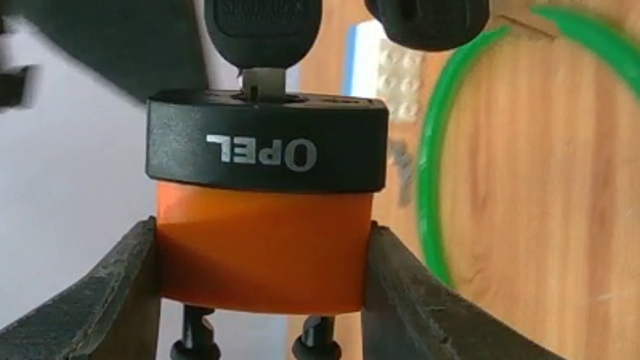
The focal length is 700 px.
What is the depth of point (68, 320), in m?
0.091
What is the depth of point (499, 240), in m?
0.359
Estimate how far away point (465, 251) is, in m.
0.389
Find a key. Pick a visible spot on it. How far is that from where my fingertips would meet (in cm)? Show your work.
Where the fingertips would meet: pixel (265, 236), depth ≈ 14.9 cm
Key: pixel (262, 10), depth ≈ 13.0 cm
Ahead = object depth - fingertip depth = 13.0 - 14.9 = -1.9 cm
Right of the fingertips ≈ 0.0 cm
Down from the fingertips ≈ -4.4 cm
Total distance = √(ahead² + right² + down²) = √((-1.9)² + 0.0² + (-4.4)²) = 4.8 cm
